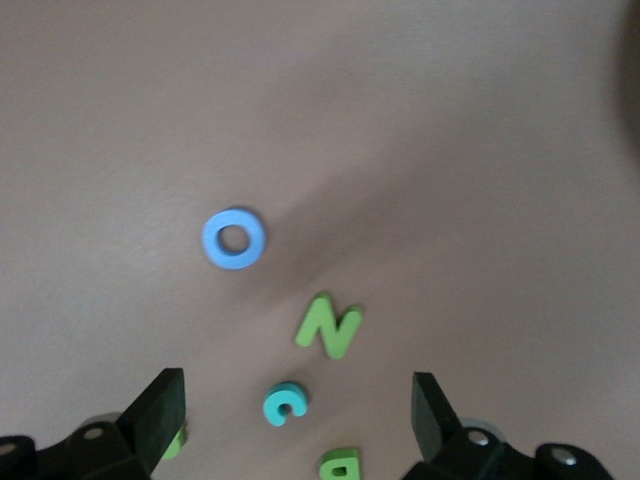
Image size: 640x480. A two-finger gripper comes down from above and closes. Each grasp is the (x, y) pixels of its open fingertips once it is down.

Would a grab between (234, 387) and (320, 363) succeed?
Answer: No

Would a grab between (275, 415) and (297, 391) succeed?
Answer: No

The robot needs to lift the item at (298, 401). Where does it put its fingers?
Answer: [[266, 372], [301, 425]]

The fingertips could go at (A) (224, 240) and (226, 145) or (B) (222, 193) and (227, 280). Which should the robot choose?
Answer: B

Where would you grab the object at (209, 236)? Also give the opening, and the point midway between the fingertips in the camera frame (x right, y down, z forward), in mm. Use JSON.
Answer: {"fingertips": [[194, 205], [274, 268]], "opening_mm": 55, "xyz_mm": [-48, -4, 211]}

